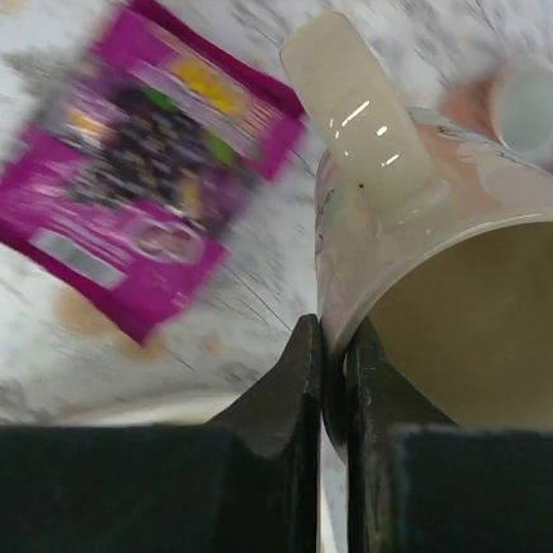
(1) Does the purple bag @ (165, 134) lie farther from the camera than the cream mug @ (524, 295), or closer to it?
Solution: farther
(2) Using the cream mug as the anchor, which vertical direction in the image is the purple bag @ (165, 134)? Answer up or down.
Solution: up
(3) If the cream mug were picked up and set down at the purple bag @ (165, 134), which way would it have moved across the image: left or right?
Solution: left
(4) Is the purple bag @ (165, 134) less than 8 cm in width?
Solution: no
